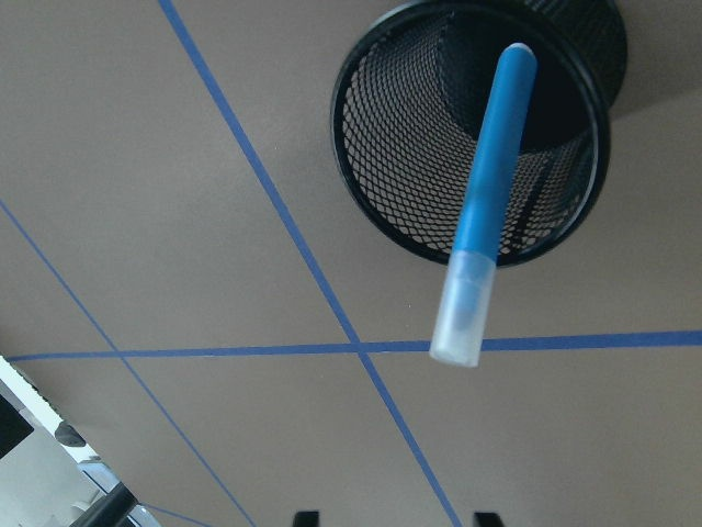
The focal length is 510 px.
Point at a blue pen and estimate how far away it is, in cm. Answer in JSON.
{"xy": [456, 340], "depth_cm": 15.6}
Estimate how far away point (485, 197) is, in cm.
17.9
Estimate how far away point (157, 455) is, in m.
0.81
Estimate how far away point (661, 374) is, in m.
0.29
